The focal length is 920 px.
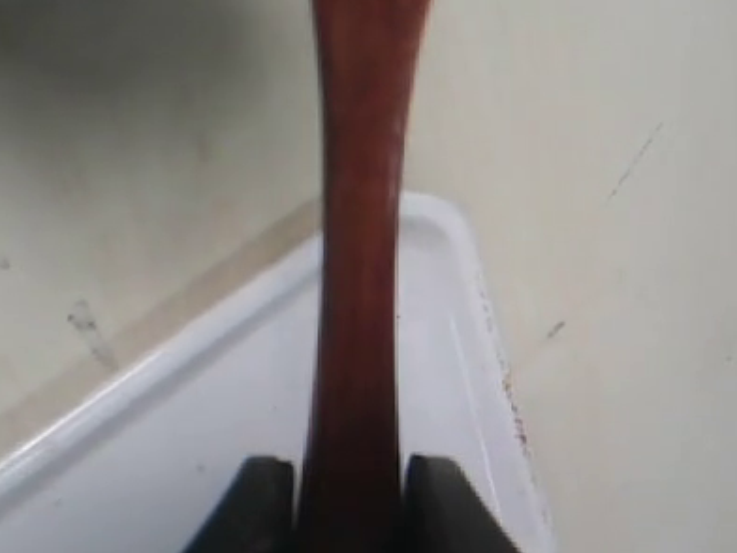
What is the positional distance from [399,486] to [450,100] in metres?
0.142

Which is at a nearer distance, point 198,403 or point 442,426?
point 198,403

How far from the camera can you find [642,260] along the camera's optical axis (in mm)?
310

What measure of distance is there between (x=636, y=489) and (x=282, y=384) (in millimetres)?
199

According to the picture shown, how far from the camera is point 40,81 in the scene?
0.551ft

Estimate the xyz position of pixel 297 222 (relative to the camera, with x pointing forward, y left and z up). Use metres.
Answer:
(0.216, 0.016, 0.013)

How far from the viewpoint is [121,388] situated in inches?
7.66

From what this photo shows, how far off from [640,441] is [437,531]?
28.2 centimetres

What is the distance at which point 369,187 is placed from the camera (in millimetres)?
97

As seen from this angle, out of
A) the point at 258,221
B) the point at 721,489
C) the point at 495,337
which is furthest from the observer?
the point at 721,489

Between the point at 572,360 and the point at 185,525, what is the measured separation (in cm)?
14.2

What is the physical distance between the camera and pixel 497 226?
259 mm

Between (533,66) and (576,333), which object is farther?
(576,333)

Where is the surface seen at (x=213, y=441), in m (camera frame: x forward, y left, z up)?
(0.222, 0.037, -0.040)

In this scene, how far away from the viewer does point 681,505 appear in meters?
0.401

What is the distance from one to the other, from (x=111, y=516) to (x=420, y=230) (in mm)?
100

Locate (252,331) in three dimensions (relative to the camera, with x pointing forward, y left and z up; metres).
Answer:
(0.217, 0.027, -0.013)

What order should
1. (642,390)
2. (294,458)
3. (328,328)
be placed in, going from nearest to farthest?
1. (328,328)
2. (294,458)
3. (642,390)

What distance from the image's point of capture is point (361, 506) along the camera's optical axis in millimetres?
105

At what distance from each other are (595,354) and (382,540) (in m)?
0.222

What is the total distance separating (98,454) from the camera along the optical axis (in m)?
0.204

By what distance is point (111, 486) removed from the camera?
20.9 cm

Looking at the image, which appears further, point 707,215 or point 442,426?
point 707,215
